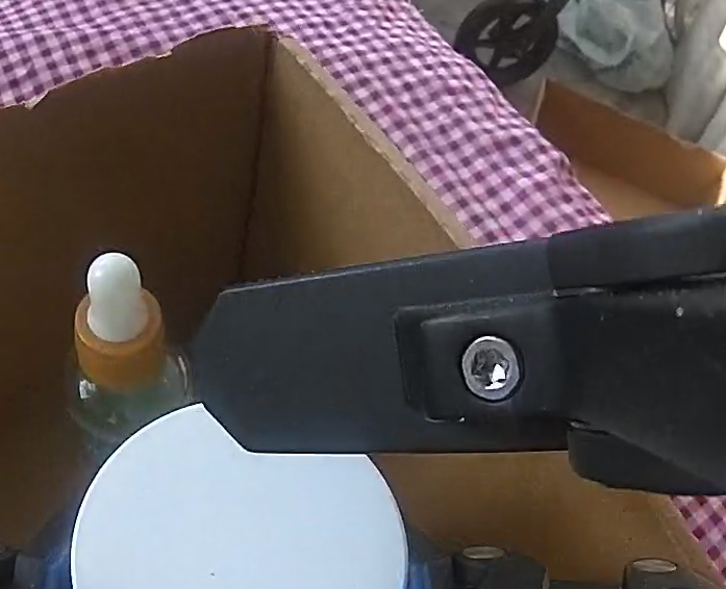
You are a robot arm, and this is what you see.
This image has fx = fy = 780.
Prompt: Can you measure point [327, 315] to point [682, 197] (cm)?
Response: About 99.8 centimetres

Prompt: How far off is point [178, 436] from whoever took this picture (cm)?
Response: About 10.7 centimetres

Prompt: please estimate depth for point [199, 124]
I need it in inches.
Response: About 7.5 inches

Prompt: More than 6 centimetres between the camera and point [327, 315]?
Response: Yes

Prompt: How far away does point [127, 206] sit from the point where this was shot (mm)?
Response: About 197 millimetres

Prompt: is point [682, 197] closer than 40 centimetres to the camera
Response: No

